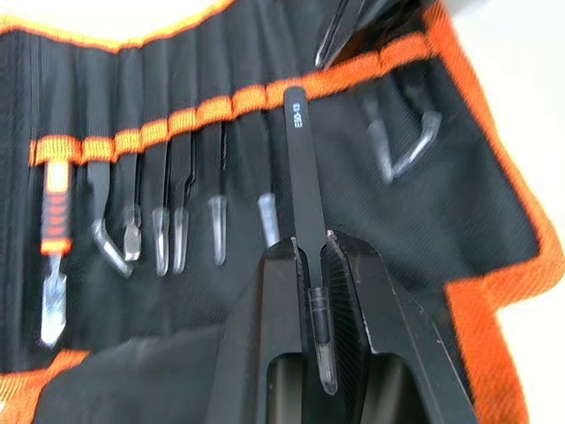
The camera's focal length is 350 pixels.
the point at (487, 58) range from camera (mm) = 130
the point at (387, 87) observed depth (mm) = 136
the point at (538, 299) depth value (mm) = 99
